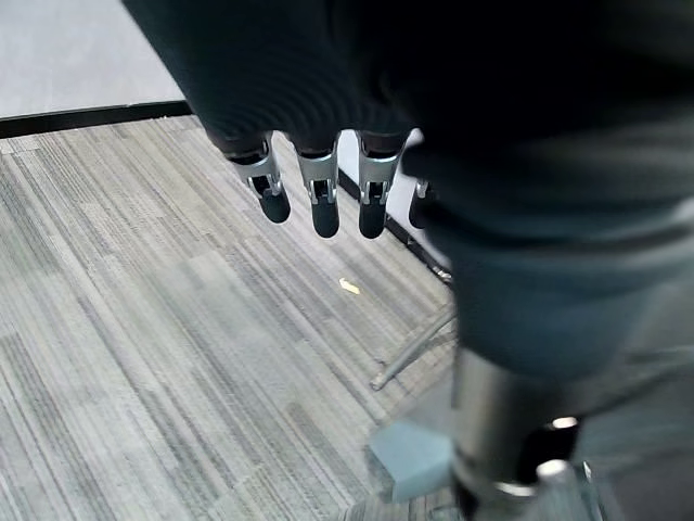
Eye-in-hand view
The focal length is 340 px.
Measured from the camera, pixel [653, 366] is 18 cm away.
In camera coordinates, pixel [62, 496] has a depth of 40 cm.
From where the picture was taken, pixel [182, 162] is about 82 cm away.
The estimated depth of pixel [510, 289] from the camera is 8 cm.
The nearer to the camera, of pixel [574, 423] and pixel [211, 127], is pixel [211, 127].
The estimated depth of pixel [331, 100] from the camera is 7 cm.
